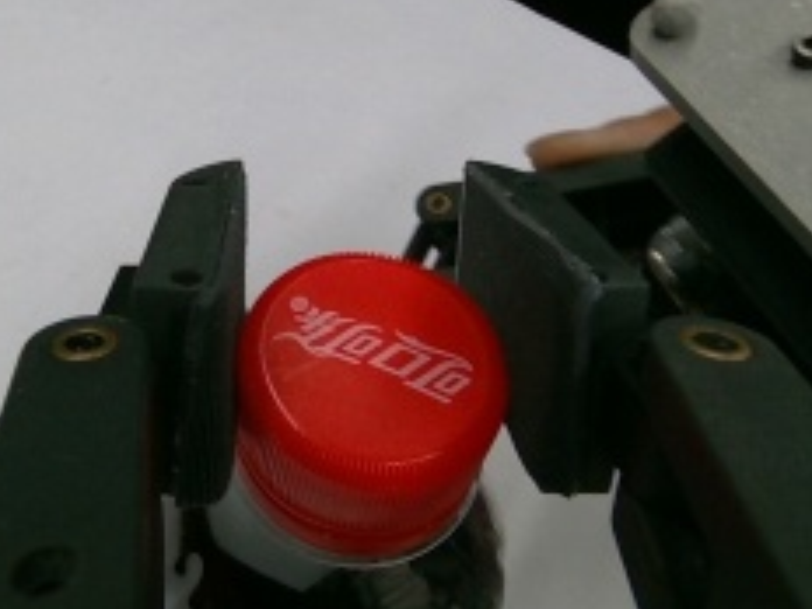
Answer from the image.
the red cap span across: 3.1 cm.
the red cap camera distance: 9.7 cm.
